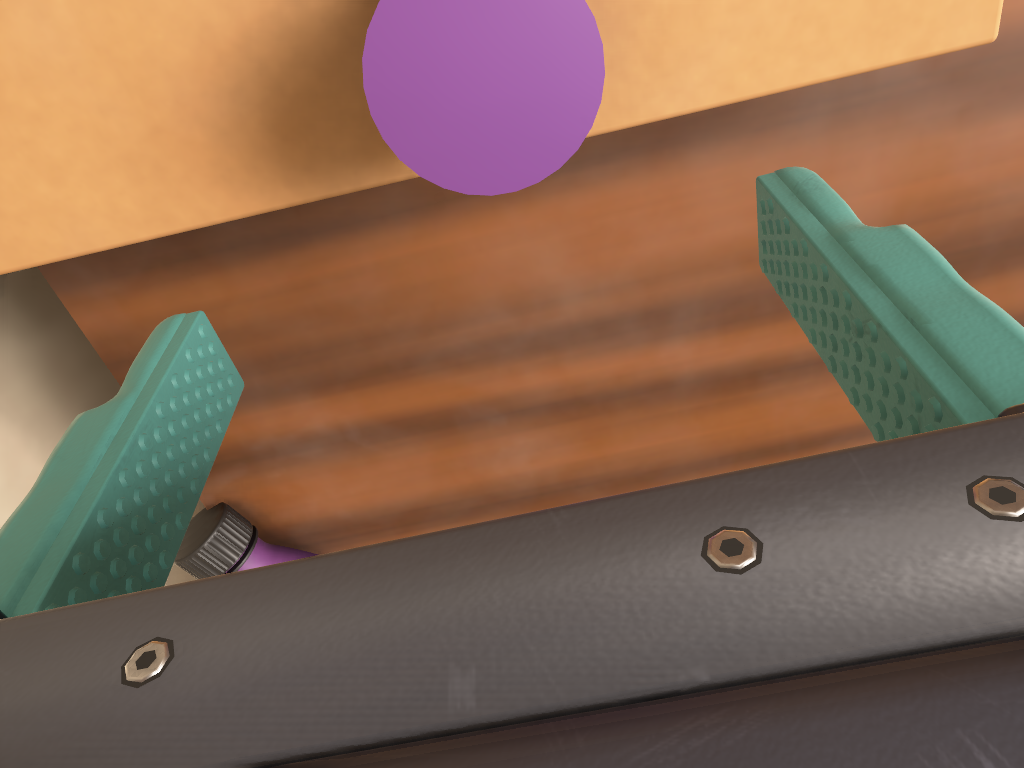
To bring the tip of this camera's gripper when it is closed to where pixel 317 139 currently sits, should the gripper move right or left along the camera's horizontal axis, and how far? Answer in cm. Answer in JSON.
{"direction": "left", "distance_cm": 4.3}

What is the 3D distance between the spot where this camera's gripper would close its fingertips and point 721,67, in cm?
8.9

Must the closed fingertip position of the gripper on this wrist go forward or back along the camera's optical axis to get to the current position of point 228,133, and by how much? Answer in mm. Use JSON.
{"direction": "forward", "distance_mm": 37}

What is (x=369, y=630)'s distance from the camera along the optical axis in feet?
0.20

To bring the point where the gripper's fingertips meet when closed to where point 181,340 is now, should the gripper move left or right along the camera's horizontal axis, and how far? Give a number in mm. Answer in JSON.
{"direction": "left", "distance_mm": 57}

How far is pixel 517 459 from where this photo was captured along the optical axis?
34.7 centimetres

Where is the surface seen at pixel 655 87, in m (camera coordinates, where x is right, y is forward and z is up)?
(0.036, 0.186, 0.074)

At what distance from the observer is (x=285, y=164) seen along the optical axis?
193 mm

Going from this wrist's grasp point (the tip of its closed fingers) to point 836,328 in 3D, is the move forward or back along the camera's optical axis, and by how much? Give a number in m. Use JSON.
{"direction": "back", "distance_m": 0.038}

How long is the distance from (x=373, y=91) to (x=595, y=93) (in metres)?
0.04

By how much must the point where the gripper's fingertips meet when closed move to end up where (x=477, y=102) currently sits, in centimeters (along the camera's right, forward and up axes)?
(0.0, -1.5, 3.2)

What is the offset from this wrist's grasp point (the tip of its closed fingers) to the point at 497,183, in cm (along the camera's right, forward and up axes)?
(0.3, -0.4, 2.0)

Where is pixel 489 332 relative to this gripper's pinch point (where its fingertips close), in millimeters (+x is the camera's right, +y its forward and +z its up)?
(-3, 153, 1)

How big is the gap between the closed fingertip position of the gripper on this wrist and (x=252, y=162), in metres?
0.08

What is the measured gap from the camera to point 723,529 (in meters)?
0.06

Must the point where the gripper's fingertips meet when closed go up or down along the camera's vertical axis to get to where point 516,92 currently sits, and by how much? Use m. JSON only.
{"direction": "up", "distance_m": 0.033}

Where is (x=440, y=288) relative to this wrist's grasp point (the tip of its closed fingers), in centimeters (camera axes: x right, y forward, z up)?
(-2.2, 14.0, 1.8)

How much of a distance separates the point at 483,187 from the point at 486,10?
3.2 cm

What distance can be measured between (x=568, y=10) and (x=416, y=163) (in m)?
0.04

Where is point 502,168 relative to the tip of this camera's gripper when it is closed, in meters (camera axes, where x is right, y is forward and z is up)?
(0.004, -0.006, 0.022)
